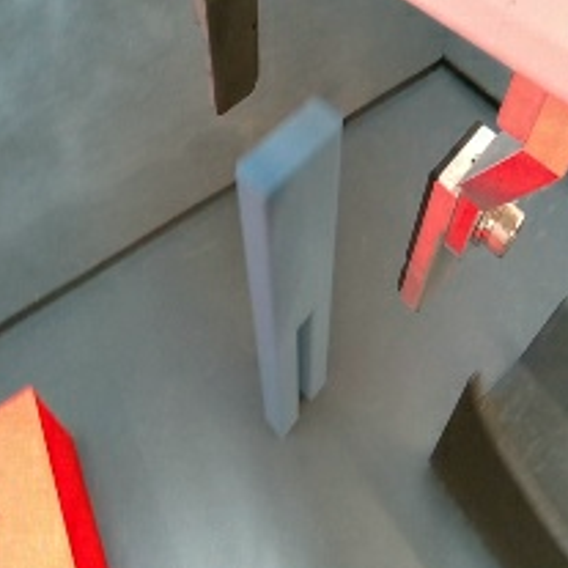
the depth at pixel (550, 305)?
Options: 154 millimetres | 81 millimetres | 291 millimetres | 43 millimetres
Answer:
291 millimetres
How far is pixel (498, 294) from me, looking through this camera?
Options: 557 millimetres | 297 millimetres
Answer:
297 millimetres
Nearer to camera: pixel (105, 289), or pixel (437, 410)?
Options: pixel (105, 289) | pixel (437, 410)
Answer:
pixel (437, 410)
